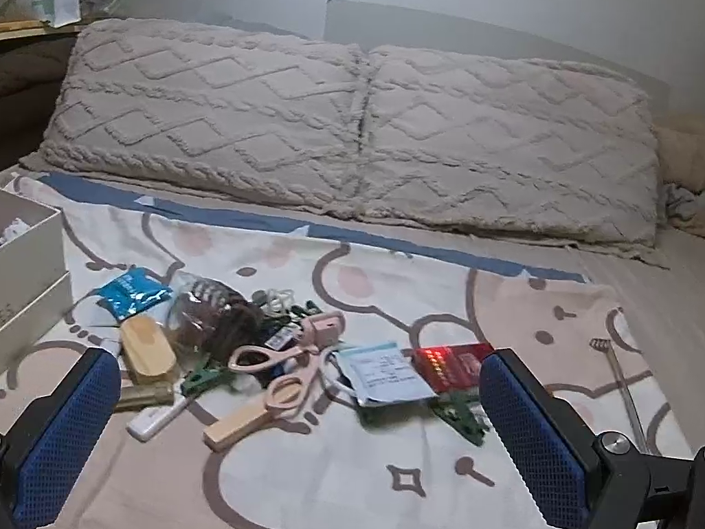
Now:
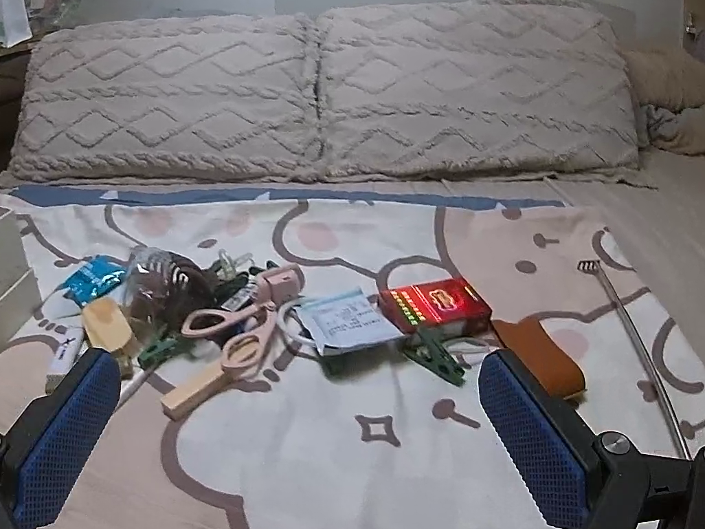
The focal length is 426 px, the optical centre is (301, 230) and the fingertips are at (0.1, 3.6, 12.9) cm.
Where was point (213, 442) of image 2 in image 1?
[255, 478]
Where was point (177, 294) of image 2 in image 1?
[226, 327]
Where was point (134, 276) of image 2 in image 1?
[182, 302]
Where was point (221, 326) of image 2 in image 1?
[266, 364]
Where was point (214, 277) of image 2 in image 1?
[259, 313]
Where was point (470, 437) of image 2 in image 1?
[485, 493]
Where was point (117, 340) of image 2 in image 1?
[159, 363]
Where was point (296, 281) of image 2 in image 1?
[338, 328]
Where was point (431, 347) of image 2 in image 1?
[458, 407]
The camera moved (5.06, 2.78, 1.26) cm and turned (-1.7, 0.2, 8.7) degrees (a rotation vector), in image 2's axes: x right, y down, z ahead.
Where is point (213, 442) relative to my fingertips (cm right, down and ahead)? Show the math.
Same point in image 1: (255, 478)
Lens distortion: too large to triangulate
Estimated depth ≈ 25.1 cm
Right of the camera ≈ -5.8 cm
Down from the camera ≈ 14.0 cm
Offset = (right, down, depth) − fingertips = (-5.8, 14.0, 25.1) − (0.1, 3.6, 12.9) = (-5.9, 10.4, 12.2) cm
Would closing now pinch that exact spot? no
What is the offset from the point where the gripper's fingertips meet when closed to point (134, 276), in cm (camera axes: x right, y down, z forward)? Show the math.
Same point in image 1: (182, 302)
Lens distortion: too large to triangulate
Estimated depth ≈ 35.0 cm
Right of the camera ≈ -14.6 cm
Down from the camera ≈ 4.0 cm
Offset = (right, down, depth) − fingertips = (-14.6, 4.0, 35.0) − (0.1, 3.6, 12.9) = (-14.7, 0.4, 22.1) cm
Would closing now pinch that exact spot? no
